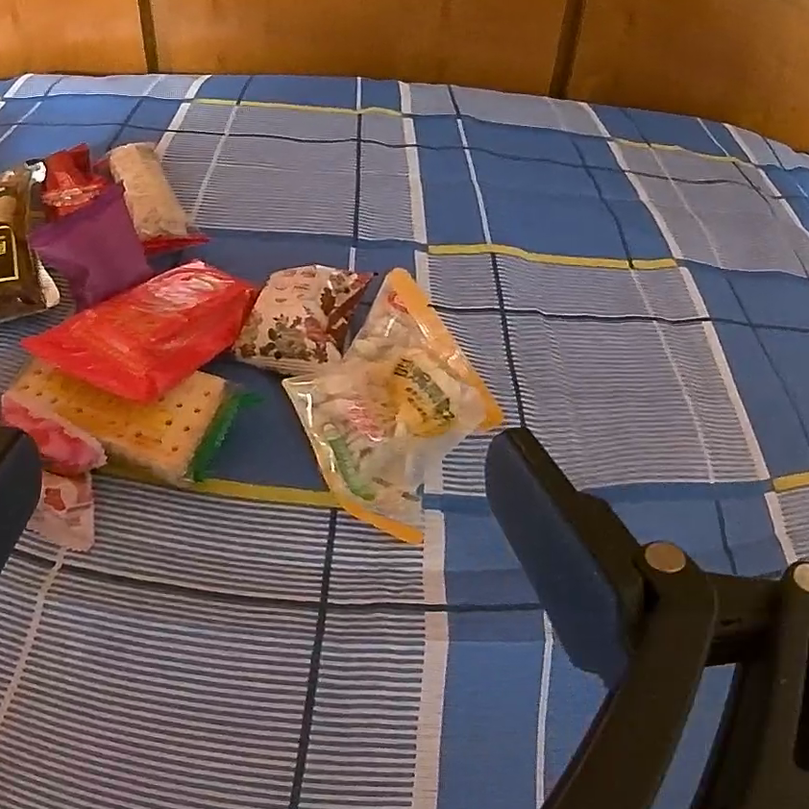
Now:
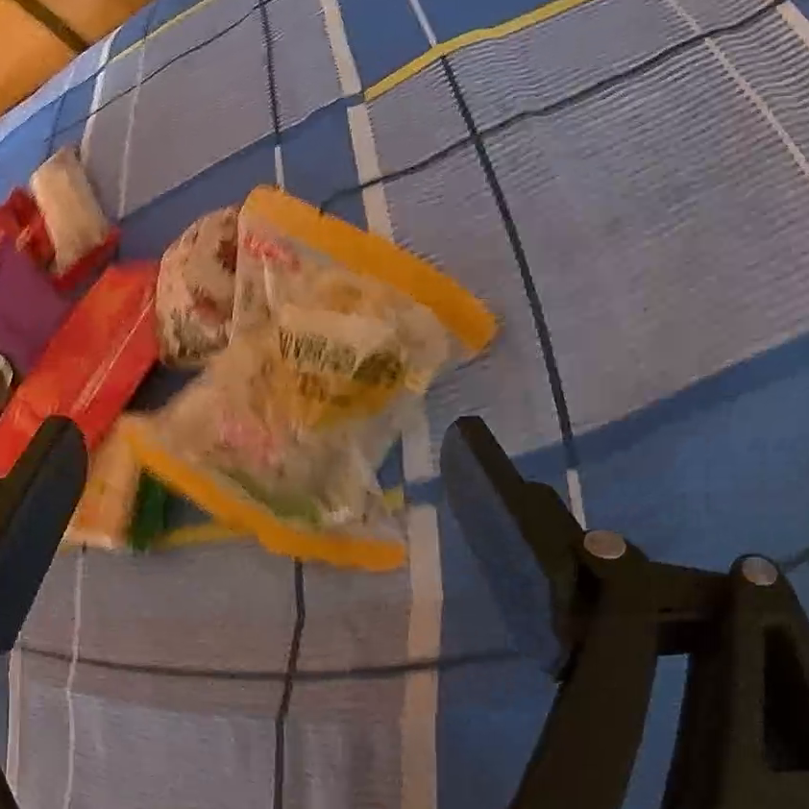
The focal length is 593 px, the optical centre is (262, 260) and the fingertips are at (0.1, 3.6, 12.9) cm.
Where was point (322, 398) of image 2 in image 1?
[420, 412]
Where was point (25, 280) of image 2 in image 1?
[124, 229]
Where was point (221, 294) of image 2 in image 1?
[322, 323]
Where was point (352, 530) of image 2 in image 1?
[392, 511]
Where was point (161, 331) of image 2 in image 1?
[252, 327]
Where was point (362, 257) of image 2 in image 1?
[444, 343]
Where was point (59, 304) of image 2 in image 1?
[143, 263]
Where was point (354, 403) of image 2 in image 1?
[424, 425]
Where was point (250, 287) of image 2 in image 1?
[374, 326]
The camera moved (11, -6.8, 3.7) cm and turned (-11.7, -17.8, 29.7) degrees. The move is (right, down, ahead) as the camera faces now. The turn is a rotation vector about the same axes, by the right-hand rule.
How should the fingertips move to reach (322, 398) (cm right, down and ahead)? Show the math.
In image 1: (420, 412)
Lens distortion: small
With the camera's turn undone = (420, 412) rotated by (11.7, 17.8, -29.7) degrees = (664, 143)
Parallax in x = 664 - 322 = 342 px
Pixels from centre = 664 - 262 = 402 px
Depth = (focal length * move right - pixels from centre * move ahead) / parallax = (593 * 11 - 402 * 3.7) / 342 = (6523 - 1487.4) / 342 = 5035.6 / 342 = 14.7 cm
Right of the camera = (x - centre x) * depth / focal length = (322 - 262) * 14.7 / 593 = 1.5 cm
Down from the camera = (y - centre y) * depth / focal length = (398 - 260) * 14.7 / 593 = 3.4 cm
Offset = (right, down, depth) - fingertips = (1.5, 3.4, 14.7) - (0.1, 3.6, 12.9) = (1.4, -0.2, 1.8) cm
If I closed now, would that point be between the fingertips? no
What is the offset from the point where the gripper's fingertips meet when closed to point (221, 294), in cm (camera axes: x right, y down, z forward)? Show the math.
In image 1: (322, 323)
Lens distortion: small
With the camera's turn undone = (322, 323) rotated by (11.7, 17.8, -29.7) degrees = (507, 114)
Parallax in x = 507 - 221 = 286 px
Pixels from centre = 507 - 262 = 245 px
Depth = (focal length * move right - pixels from centre * move ahead) / parallax = (593 * 11 - 245 * 3.7) / 286 = (6523 - 906.5) / 286 = 5616.5 / 286 = 19.6 cm
Right of the camera = (x - centre x) * depth / focal length = (221 - 262) * 19.6 / 593 = -1.4 cm
Down from the camera = (y - centre y) * depth / focal length = (294 - 260) * 19.6 / 593 = 1.1 cm
Offset = (right, down, depth) - fingertips = (-1.4, 1.1, 19.6) - (0.1, 3.6, 12.9) = (-1.5, -2.5, 6.7) cm
If I closed now, would that point be between the fingertips? no
